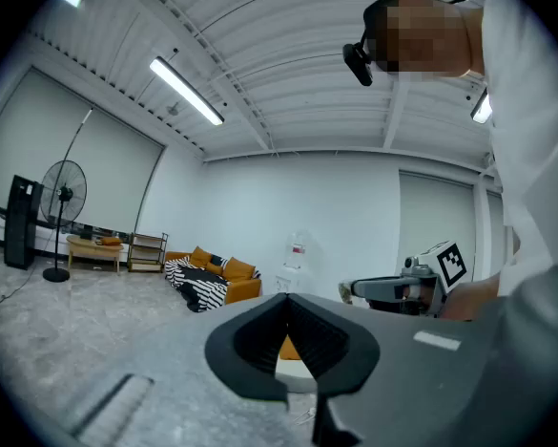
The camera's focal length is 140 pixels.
Q1. From pixel [291, 222], how far is pixel [329, 180]?
(1) 0.60 meters
(2) 0.88 meters
A1. (2)

Q2. Is the gap between the camera and pixel [257, 193] smaller than 4 meters?
(1) No
(2) Yes
A2. (2)

Q3. depth of pixel [329, 180]
(1) 2.10 meters
(2) 3.32 meters
A3. (1)

Q4. What distance separates pixel [291, 222] from the camera?
(1) 3.39 meters
(2) 2.18 meters
A4. (2)

Q5. Pixel [158, 226] or pixel [351, 199]: which one is farther away from the camera?
(1) pixel [158, 226]
(2) pixel [351, 199]
A5. (1)

Q6. depth from camera for pixel [246, 219]
(1) 4.73 meters
(2) 2.51 meters
(3) 16.80 meters
(4) 8.91 meters
A6. (2)

Q7. How much distance separates the camera from pixel [262, 161]?
(1) 2.69 meters
(2) 0.76 meters
(3) 0.41 meters
(4) 1.43 meters
A7. (1)

